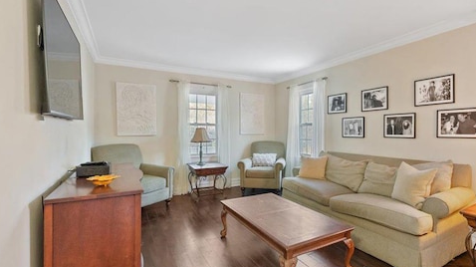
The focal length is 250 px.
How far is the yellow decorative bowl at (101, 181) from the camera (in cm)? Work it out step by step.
Edge pixels: (87, 179), (119, 176)
Physical size ≈ 22.2 cm
Size in pixels = sqrt((119 - 87)^2 + (179 - 176)^2) = 32 px
Distance from the camera = focal length * physical size / size in pixels = 250 * 22.2 / 32 = 173.4 cm
